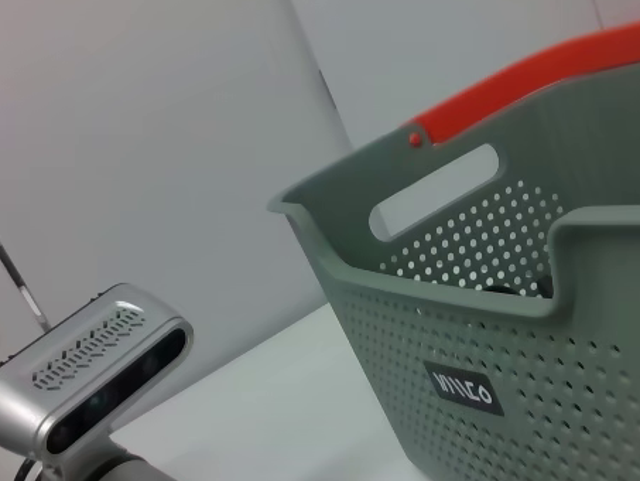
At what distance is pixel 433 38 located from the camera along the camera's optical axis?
2.464ft

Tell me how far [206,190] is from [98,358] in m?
0.52

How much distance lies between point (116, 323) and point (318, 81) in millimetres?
573

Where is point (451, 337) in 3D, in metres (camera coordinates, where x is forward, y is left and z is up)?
(0.375, -0.058, -0.043)

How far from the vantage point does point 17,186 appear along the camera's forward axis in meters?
0.83

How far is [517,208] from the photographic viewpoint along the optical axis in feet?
1.99

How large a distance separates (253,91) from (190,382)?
0.32m

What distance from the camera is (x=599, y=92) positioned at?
1.896ft

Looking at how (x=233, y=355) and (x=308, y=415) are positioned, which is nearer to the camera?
(x=308, y=415)

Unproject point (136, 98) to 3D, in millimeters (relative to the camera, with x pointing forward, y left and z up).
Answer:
(865, 181, 140)

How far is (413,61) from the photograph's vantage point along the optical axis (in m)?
0.79

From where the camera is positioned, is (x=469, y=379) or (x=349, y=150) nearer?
(x=469, y=379)

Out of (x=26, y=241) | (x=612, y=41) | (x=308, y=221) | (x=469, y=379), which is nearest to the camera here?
(x=469, y=379)

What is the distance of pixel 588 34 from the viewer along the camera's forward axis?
60.7cm

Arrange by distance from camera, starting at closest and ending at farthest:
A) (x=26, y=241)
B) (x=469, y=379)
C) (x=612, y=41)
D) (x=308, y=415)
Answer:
(x=469, y=379)
(x=612, y=41)
(x=308, y=415)
(x=26, y=241)

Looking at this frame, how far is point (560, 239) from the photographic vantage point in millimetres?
265

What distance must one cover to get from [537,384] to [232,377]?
56.9 cm

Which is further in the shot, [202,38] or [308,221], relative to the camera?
[202,38]

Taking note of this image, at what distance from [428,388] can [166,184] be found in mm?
522

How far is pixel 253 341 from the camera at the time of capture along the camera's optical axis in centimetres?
94.3

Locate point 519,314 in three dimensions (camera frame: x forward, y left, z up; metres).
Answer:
(0.307, -0.072, -0.027)

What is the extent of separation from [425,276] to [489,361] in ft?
0.75

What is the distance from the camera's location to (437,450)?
1.523 feet
